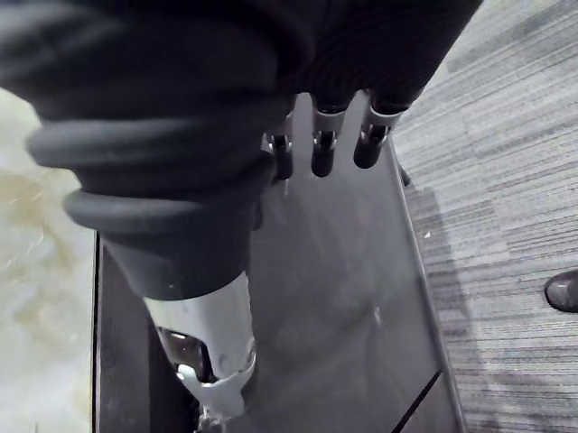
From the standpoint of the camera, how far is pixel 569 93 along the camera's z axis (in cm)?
43.2

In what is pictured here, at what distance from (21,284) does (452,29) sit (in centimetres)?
12.6

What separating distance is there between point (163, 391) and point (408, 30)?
0.119 meters

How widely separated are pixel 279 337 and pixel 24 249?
0.120 meters

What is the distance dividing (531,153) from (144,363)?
0.619 metres

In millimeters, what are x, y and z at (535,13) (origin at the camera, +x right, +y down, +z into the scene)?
(452, -382, 469)

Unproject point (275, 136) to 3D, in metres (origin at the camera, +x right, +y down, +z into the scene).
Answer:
(-0.004, -0.049, 0.148)

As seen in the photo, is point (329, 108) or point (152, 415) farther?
point (329, 108)

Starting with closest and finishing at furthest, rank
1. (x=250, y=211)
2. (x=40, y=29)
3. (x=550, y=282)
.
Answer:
(x=40, y=29)
(x=250, y=211)
(x=550, y=282)

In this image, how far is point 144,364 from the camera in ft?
0.270

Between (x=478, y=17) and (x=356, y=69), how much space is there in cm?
68.6

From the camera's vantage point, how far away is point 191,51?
0.131ft

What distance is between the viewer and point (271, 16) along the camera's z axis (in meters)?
0.046

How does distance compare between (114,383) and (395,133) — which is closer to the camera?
(114,383)

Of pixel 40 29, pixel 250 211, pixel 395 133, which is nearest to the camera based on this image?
pixel 40 29

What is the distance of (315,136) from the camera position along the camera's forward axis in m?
0.158

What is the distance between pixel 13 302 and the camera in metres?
0.068

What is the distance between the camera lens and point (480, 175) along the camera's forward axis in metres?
0.499

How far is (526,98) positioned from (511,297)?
0.345 metres

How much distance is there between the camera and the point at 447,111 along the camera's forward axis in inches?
21.44

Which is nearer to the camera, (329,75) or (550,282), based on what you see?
(329,75)

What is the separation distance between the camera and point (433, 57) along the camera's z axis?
74 millimetres

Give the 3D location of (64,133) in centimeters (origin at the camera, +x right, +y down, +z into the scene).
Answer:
(-3.6, -1.5, 4.4)
